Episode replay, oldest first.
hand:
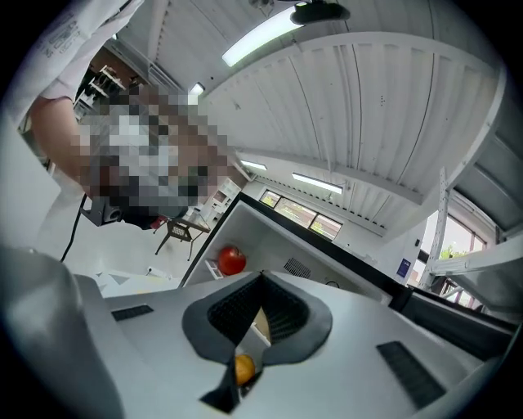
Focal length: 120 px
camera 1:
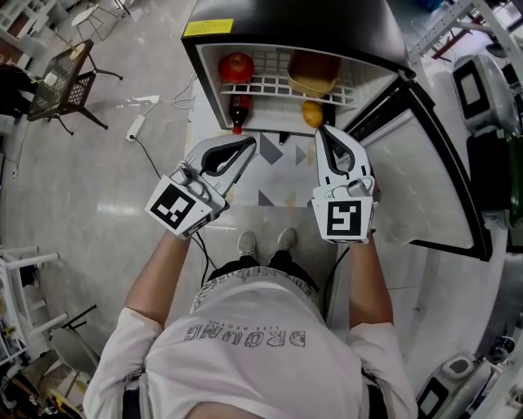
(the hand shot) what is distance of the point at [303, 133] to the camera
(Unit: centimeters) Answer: 202 cm.
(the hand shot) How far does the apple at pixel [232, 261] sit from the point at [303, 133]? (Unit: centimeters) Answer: 245 cm.
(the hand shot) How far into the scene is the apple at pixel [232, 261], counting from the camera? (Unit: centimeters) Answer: 32 cm.
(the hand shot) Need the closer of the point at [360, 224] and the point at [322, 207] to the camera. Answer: The point at [360, 224].
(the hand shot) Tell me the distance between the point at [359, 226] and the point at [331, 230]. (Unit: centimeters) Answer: 82 cm.
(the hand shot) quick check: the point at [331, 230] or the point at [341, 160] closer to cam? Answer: The point at [341, 160].
